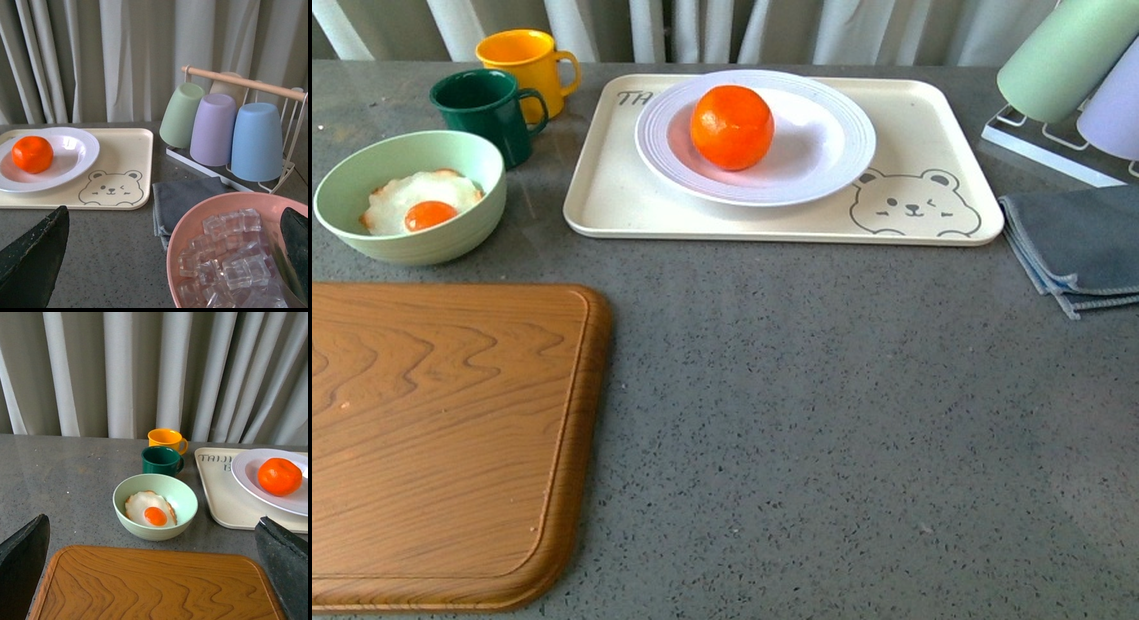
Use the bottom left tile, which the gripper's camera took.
The lateral offset of the wooden cutting board @ column 153, row 585 from the gripper fingertips is 2.5 cm to the right.
The camera is separated from the wooden cutting board @ column 153, row 585 by 32.2 cm.
The horizontal offset in the image from the tool tip to the green bowl @ column 182, row 505 is 8.4 cm to the right.
Seen from the wrist camera, the wooden cutting board @ column 153, row 585 sits off the gripper axis vertically, at 21.8 cm down.
